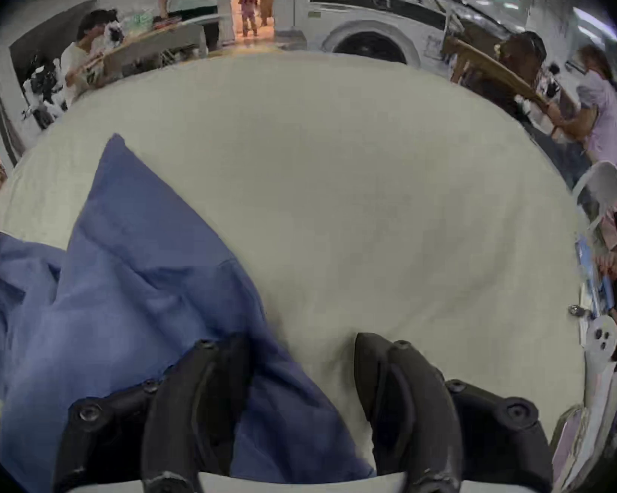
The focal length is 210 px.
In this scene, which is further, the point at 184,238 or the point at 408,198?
the point at 408,198

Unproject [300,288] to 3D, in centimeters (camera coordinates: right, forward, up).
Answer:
(-0.4, 11.6, -2.3)

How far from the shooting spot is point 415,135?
0.208m

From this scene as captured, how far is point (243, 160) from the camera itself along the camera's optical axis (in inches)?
6.52

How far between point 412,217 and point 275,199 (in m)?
0.100

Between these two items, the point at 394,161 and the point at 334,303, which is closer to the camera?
the point at 334,303

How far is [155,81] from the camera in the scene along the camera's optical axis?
364 mm

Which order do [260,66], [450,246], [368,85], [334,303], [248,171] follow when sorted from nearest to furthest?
[334,303] → [450,246] → [248,171] → [368,85] → [260,66]

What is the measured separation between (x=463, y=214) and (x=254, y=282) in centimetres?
17.3

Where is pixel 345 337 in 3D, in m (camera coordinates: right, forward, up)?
(0.020, 0.106, -0.048)

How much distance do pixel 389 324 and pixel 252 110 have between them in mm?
258

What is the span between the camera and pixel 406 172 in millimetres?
170

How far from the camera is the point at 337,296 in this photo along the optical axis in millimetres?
115

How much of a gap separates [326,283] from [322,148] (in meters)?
0.124

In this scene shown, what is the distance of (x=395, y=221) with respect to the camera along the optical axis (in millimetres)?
142

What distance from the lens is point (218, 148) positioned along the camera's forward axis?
175 mm

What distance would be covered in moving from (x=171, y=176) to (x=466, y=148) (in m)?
0.344

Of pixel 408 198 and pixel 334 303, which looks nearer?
pixel 334 303

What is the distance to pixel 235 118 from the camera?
20.5cm

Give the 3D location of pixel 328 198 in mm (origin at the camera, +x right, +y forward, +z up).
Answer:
(14, 148, 34)

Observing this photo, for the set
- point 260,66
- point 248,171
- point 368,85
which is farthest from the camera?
point 260,66

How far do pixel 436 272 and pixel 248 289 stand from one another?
0.385 ft

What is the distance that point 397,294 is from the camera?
117 mm
